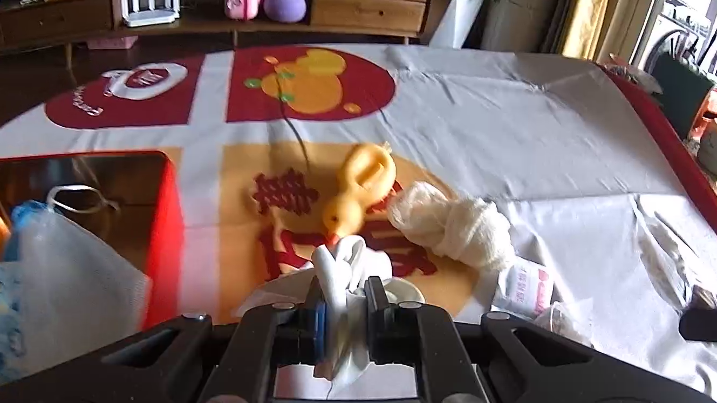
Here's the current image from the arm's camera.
Operator: Please say whether the off-white cloth at x=467, y=230 is too wide for gripper fingers that open to 2 cm. (Y/N)
Robot: Y.
Operator: Which direction must the off-white cloth at x=467, y=230 be moved, horizontally, to be centred in the photograph?
Robot: Left.
